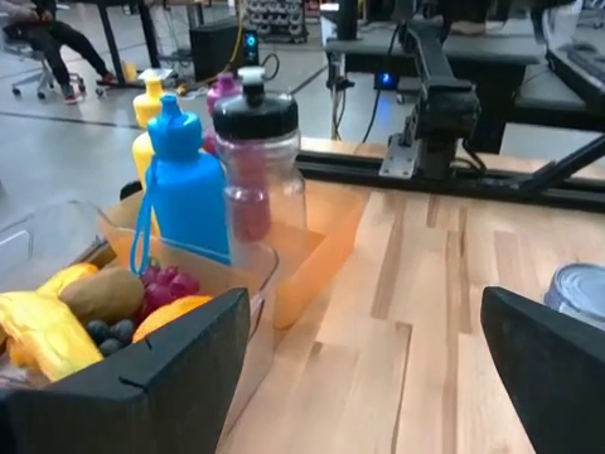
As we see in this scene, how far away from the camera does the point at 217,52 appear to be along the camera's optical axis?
4274 mm

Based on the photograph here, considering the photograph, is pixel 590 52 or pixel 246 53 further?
pixel 246 53

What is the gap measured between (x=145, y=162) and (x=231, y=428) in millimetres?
280

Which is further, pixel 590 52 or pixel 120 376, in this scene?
pixel 590 52

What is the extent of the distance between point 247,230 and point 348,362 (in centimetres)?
14.6

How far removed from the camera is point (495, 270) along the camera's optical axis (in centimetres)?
45.3

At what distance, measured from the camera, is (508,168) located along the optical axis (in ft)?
2.118

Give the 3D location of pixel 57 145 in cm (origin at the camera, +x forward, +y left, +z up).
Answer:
(311.8, 179.7, 59.7)

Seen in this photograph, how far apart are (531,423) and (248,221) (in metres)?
0.286

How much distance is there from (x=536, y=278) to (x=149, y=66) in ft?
16.157

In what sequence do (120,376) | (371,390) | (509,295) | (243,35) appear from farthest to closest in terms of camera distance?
(243,35), (371,390), (509,295), (120,376)

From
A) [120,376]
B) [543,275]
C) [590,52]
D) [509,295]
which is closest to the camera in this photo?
[120,376]

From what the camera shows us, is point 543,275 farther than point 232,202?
Yes

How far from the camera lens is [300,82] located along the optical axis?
440.9cm

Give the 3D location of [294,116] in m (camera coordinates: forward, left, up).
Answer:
(0.320, 0.006, 0.086)

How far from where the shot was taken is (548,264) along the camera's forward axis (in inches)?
18.06

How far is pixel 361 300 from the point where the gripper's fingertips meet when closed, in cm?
32.4

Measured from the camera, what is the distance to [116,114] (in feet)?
12.160

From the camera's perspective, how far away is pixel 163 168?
38.4 cm

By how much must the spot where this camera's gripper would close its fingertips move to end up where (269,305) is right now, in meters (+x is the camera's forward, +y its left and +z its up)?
(0.205, 0.043, -0.040)

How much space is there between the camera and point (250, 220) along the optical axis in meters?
0.348

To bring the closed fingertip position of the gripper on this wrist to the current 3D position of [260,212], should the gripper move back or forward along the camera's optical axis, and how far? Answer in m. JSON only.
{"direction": "forward", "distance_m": 0.235}

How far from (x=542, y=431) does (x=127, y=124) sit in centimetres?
381.8

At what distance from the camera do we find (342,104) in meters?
1.131

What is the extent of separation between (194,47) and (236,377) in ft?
15.267

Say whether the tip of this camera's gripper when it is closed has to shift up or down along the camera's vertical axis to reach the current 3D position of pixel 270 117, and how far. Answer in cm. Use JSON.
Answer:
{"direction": "up", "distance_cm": 10.1}

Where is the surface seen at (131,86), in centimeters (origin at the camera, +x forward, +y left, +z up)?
(425.1, 172.0, 142.1)
